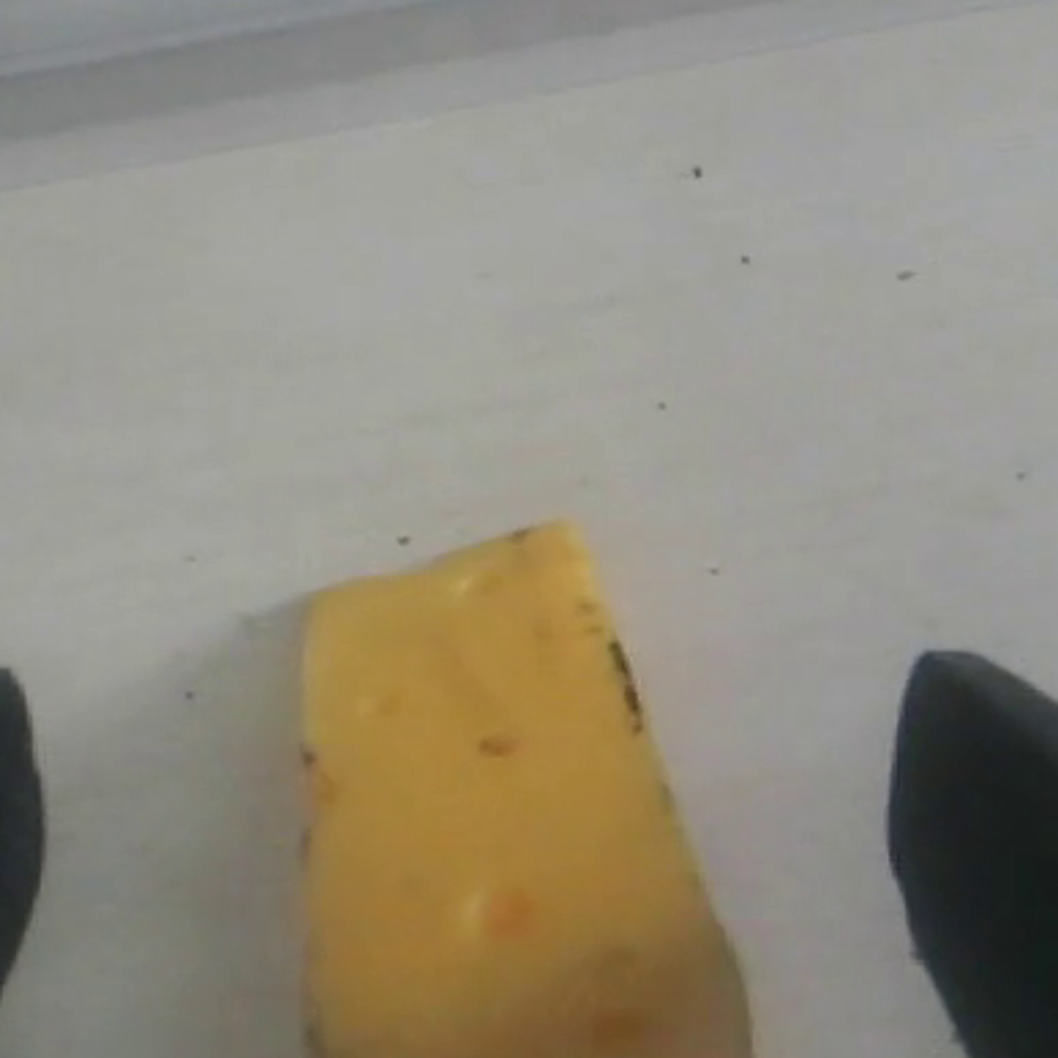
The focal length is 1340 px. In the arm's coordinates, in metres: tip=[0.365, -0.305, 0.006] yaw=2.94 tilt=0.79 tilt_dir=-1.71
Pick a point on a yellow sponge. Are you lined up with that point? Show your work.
Yellow sponge: at (511, 906)
Spot straight below the gripper: (482, 845)
Error right in the image ≈ 0.004 m
Error up in the image ≈ -0.007 m
Image right, in the arm's axes = (cos(yaw), sin(yaw)) = (cos(2.94), sin(2.94)) = (-0.980, 0.200)
Image up, in the arm's axes = (-sin(yaw), cos(yaw)) = (-0.200, -0.980)
Move = error right * image right + error up * image up = 0.004 * (-0.980, 0.200) + (-0.007) * (-0.200, -0.980) = (-0.003, 0.008) m
Target = tip + move = (0.365, -0.305) + (-0.003, 0.008) = (0.362, -0.297) m
Distance to move = sqrt((-0.003)^2 + 0.008^2) = 0.009 m
Lined up (within 0.02 m)? 0.009 < 0.02, so yes
